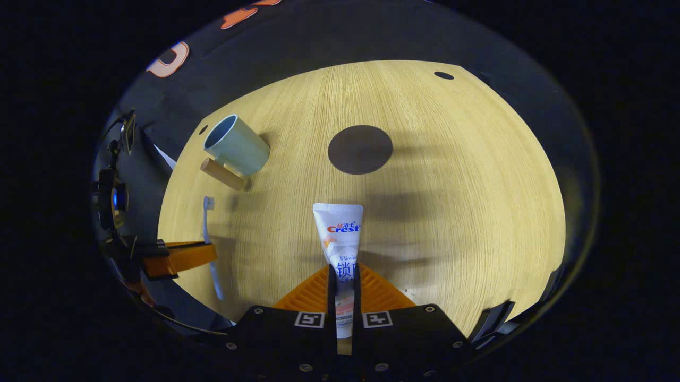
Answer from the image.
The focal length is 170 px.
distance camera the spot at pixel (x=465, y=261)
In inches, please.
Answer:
Roughly 5.0 inches from the viewpoint.
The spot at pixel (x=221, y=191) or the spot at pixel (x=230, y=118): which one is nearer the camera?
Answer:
The spot at pixel (x=230, y=118) is the nearer one.
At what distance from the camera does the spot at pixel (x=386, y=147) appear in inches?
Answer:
Looks like 7.6 inches.
